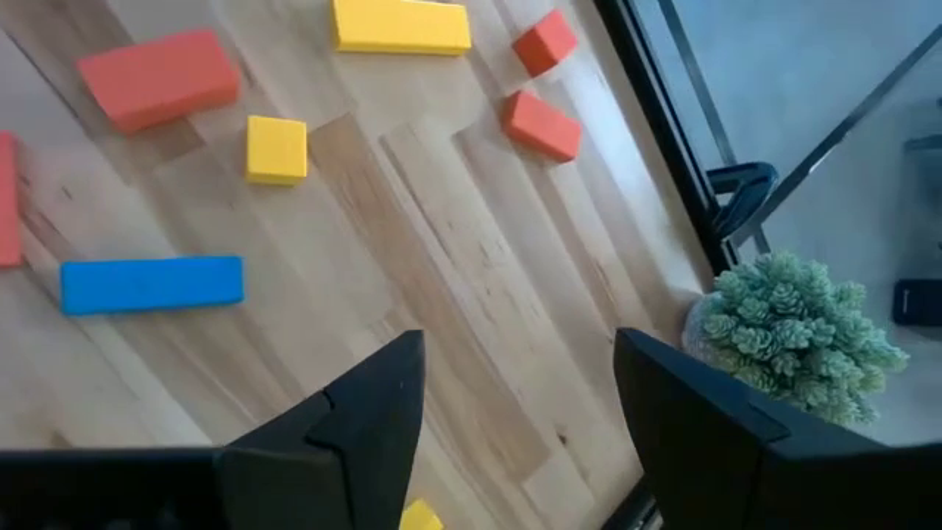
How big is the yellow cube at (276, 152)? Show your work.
Real span ≈ 3.3 cm
Edges: (276, 183), (278, 119)
Span in pixels = √((278 − 276)² + (183 − 119)²) = 64 px
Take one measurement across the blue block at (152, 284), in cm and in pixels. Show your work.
Real span ≈ 2.4 cm
Edges: (151, 260), (153, 309)
Span in pixels = √((153 − 151)² + (309 − 260)²) = 49 px
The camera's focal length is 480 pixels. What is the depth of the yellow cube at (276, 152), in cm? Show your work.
Depth = focal length × real span ÷ span in pixels = 480 × 3.3 ÷ 64 = 24.8 cm
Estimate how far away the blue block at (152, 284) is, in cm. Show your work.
Depth = focal length × real span ÷ span in pixels = 480 × 2.4 ÷ 49 = 23.5 cm
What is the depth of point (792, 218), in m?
2.096
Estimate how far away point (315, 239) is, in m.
0.289
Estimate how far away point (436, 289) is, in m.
0.328
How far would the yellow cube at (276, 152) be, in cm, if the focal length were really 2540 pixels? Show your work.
Depth = focal length × real span ÷ span in pixels = 2540 × 3.3 ÷ 64 = 131.0 cm
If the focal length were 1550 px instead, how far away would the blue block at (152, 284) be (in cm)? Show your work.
Depth = focal length × real span ÷ span in pixels = 1550 × 2.4 ÷ 49 = 75.9 cm
